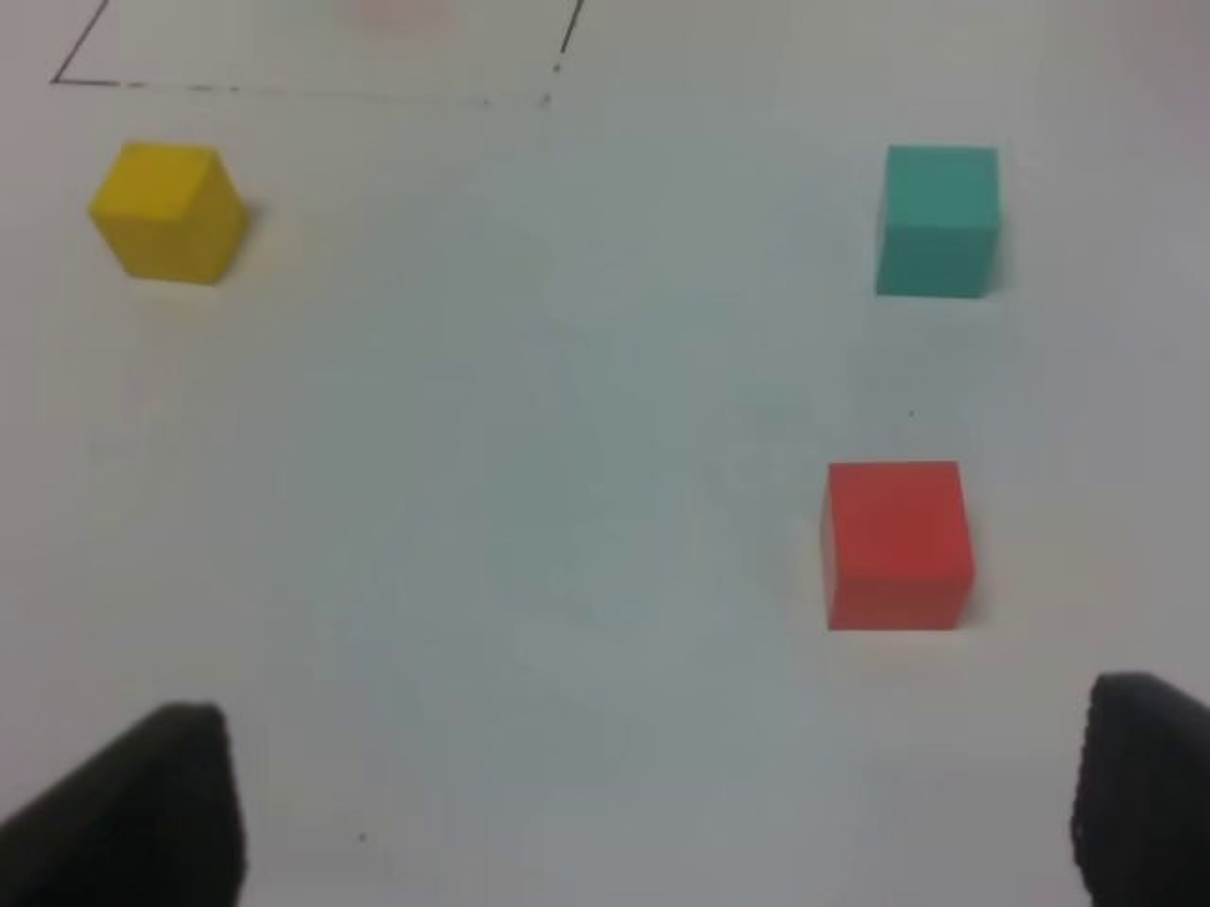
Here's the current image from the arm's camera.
If the red block @ (893,533) is towed to the right on screen, is it being pulled toward the yellow cube @ (171,216)?
A. yes B. no
Answer: B.
Tallying items from right to left across the image, does the yellow cube @ (171,216) get tallied before the red block @ (893,533)?
A. no B. yes
Answer: A.
